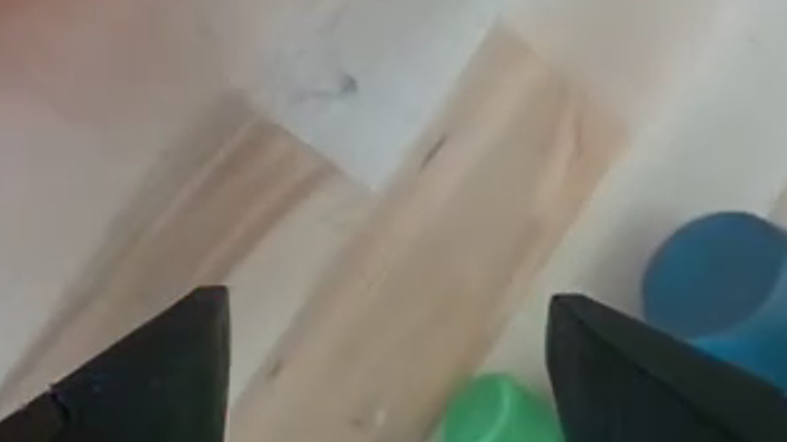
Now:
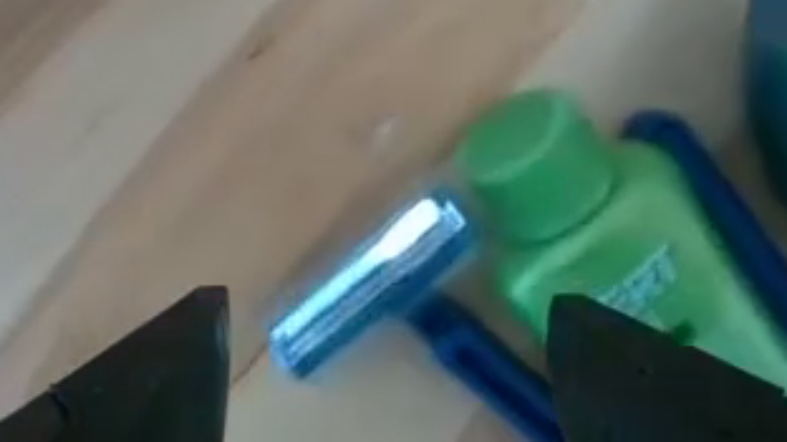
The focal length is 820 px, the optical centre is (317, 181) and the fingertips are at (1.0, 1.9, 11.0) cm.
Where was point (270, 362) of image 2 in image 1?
out of view
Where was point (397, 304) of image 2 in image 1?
out of view
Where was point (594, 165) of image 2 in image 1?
[541, 434]
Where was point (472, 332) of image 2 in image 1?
out of view
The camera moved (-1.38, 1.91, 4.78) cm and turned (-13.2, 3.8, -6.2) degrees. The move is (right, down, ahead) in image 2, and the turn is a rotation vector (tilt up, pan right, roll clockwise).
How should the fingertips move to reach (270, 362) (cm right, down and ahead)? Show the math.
Same point in image 1: out of view, so can't triangulate
Depth ≈ 15.2 cm
Right of the camera = (x − centre x) × depth ÷ focal length = (270 − 317) × 15.2 ÷ 820 = -0.9 cm
Down from the camera = (y − centre y) × depth ÷ focal length = (362 − 181) × 15.2 ÷ 820 = 3.4 cm
Offset = (right, down, depth) − fingertips = (-0.9, 3.4, 15.2) − (1.0, 1.9, 11.0) = (-1.9, 1.5, 4.2) cm
If I closed now, would that point be between the fingertips? no
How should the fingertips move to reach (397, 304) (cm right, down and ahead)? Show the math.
Same point in image 1: out of view, so can't triangulate
Depth ≈ 14.7 cm
Right of the camera = (x − centre x) × depth ÷ focal length = (397 − 317) × 14.7 ÷ 820 = 1.4 cm
Down from the camera = (y − centre y) × depth ÷ focal length = (304 − 181) × 14.7 ÷ 820 = 2.2 cm
Offset = (right, down, depth) − fingertips = (1.4, 2.2, 14.7) − (1.0, 1.9, 11.0) = (0.4, 0.3, 3.7) cm
If I closed now, would that point be between the fingertips? no
